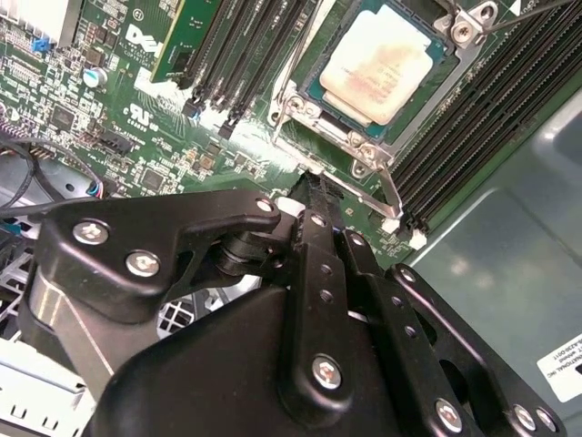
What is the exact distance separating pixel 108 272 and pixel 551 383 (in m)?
0.146

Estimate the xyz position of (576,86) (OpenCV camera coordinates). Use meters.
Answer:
(0.141, -0.064, 0.176)

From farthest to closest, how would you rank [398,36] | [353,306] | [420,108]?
[420,108] → [398,36] → [353,306]

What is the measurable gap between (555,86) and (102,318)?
215 millimetres

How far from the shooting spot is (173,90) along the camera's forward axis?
0.625 ft

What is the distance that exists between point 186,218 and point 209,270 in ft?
0.074

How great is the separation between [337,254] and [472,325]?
0.089 metres

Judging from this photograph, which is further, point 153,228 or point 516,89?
point 516,89

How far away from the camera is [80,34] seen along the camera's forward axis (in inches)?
7.07

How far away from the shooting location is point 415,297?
0.110 m

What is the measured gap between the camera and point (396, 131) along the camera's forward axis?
19.1cm

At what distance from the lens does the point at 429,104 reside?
183 millimetres

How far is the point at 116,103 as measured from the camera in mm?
196

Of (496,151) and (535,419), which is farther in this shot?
(496,151)

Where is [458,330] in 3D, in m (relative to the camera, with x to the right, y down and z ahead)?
(0.048, 0.032, 0.102)

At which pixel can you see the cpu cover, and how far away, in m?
(340, 127), 0.190 m

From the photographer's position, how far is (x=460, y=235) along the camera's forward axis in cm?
20.5

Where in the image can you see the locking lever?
(389, 197)

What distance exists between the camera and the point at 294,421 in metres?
0.058
